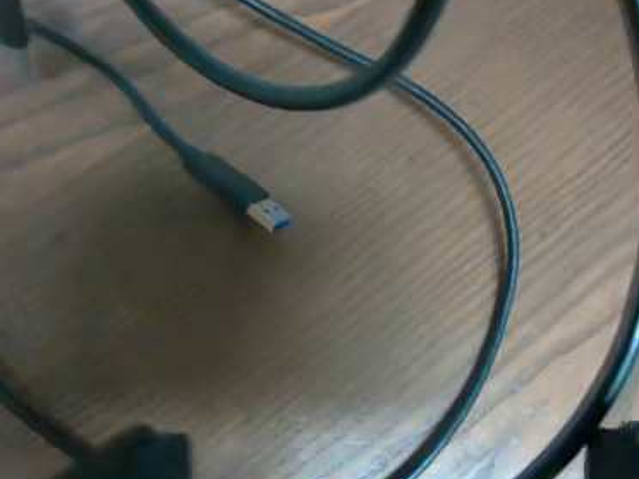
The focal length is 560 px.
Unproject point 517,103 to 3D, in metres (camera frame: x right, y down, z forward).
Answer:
(0.089, -0.061, 0.244)

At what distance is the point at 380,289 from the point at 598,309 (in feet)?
0.302

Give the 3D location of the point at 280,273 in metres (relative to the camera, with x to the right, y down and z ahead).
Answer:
(-0.014, 0.013, 0.215)

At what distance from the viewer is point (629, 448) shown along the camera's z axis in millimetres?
83

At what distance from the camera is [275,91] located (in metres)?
0.237

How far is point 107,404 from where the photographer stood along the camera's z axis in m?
0.198

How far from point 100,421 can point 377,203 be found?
0.127m

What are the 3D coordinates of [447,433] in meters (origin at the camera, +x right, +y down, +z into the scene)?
(0.048, 0.072, 0.201)

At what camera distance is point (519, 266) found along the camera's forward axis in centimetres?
22.2

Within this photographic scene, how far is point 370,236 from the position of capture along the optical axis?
22.1cm

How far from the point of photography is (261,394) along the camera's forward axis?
0.661 ft

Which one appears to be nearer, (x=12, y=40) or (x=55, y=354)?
(x=55, y=354)

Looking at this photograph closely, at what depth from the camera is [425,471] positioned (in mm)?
197

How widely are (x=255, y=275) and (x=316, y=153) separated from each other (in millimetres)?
56

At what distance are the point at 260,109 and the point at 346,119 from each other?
35mm

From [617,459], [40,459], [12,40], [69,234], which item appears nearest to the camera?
[617,459]

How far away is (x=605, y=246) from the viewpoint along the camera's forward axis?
22.6cm

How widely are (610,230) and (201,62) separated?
18.7 centimetres

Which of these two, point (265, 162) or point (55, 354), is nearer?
point (55, 354)

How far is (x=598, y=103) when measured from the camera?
9.73 inches

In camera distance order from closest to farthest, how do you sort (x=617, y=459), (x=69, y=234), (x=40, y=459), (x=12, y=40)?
(x=617, y=459), (x=40, y=459), (x=69, y=234), (x=12, y=40)

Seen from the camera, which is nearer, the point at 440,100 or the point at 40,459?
the point at 40,459

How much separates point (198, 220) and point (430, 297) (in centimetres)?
9.4
